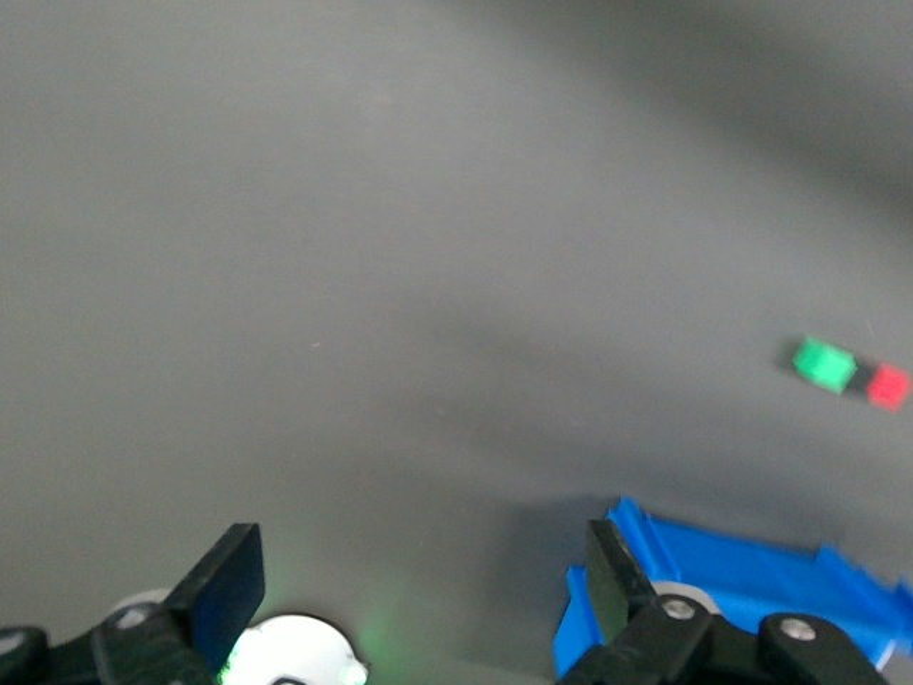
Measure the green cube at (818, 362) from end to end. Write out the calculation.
True size ≈ 6.2 cm
Edges: (796, 353), (851, 376)
Apparent size = √((851 − 796)² + (376 − 353)²) = 60 px
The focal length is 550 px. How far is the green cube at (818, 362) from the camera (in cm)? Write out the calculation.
Depth = focal length × true size ÷ apparent size = 550 × 6.2 ÷ 60 = 56.8 cm
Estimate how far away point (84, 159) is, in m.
0.561
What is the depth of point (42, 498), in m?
0.683
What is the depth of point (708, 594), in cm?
54.8
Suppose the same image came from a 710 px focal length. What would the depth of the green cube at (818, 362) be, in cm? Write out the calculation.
Depth = focal length × true size ÷ apparent size = 710 × 6.2 ÷ 60 = 73.4 cm
